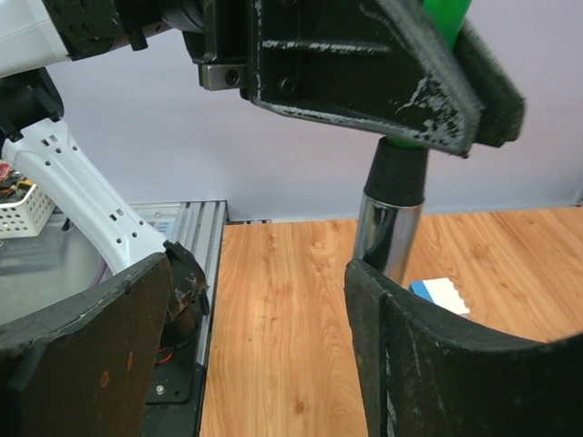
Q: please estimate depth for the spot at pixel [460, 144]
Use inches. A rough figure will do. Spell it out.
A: four inches
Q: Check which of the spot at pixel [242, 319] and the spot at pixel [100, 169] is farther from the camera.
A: the spot at pixel [100, 169]
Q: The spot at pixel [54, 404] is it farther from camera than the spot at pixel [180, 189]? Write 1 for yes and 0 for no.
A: 0
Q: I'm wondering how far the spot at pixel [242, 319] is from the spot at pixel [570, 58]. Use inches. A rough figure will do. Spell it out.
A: twenty-six inches
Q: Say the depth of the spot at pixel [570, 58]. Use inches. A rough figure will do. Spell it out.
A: twenty-five inches
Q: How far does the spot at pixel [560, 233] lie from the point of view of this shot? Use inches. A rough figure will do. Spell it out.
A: twenty-seven inches
